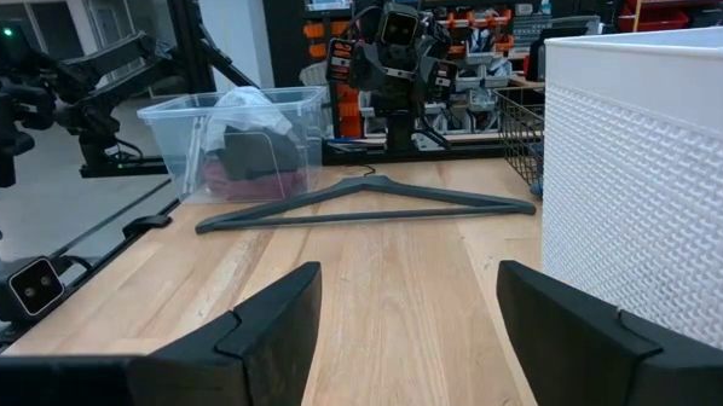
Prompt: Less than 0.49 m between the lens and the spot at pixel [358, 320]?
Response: Yes.

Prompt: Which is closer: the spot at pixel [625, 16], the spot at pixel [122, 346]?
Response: spot at pixel [122, 346]

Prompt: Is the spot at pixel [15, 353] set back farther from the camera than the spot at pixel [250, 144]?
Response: No.

